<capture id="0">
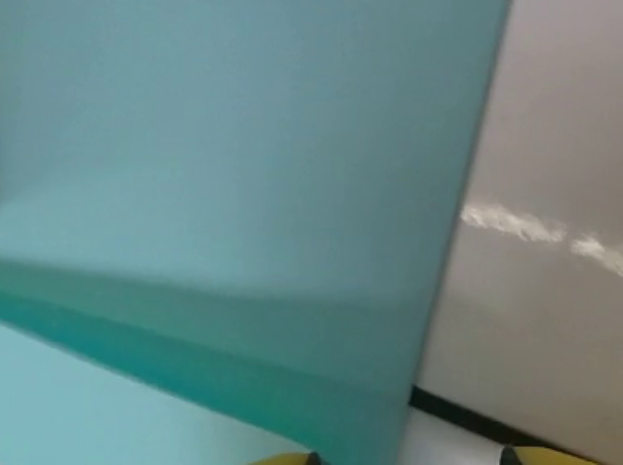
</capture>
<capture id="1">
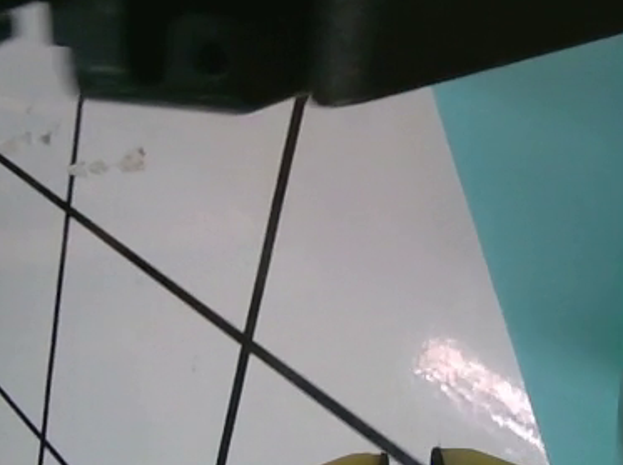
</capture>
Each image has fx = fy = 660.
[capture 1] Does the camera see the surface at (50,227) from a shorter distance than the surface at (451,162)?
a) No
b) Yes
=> a)
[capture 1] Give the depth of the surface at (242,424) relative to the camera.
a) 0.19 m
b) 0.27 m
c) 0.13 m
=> a)
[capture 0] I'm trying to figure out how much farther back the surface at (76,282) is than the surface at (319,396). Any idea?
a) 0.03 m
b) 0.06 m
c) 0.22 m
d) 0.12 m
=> a)
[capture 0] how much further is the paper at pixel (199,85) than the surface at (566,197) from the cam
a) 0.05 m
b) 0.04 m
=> b)
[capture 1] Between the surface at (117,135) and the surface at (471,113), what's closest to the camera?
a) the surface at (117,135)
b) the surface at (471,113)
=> b)
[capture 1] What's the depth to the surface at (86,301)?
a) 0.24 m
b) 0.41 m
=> a)
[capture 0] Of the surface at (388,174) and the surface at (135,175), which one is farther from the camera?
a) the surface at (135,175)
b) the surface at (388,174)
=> a)
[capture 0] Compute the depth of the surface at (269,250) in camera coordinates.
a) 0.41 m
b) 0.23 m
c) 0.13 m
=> c)
